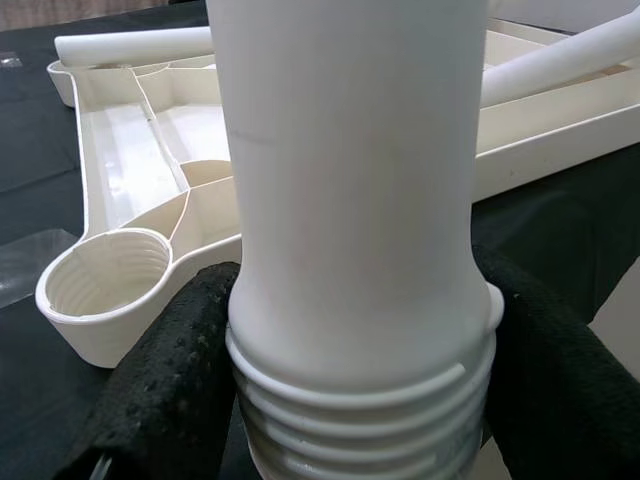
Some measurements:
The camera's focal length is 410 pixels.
Okay, pixel (x=30, y=177) versus the socket seen at (x=105, y=281): which one's closer to the camera? the socket seen at (x=105, y=281)
camera to pixel (x=181, y=54) distance pls
Round it. Write numbers in words. thirty-nine centimetres
In terms of depth, which comes first from the camera: pixel (x=83, y=64) or pixel (x=80, y=322)? pixel (x=80, y=322)
How far from the camera would you say pixel (x=53, y=237) is? Round it. Write numbers in words. twenty-three centimetres
Find which of pixel (x=110, y=256) and pixel (x=385, y=56) lies farther from the camera. pixel (x=110, y=256)
How far do you reckon the socket seen at (x=105, y=281) is from pixel (x=80, y=322)? Round it. Write numbers in words. three centimetres
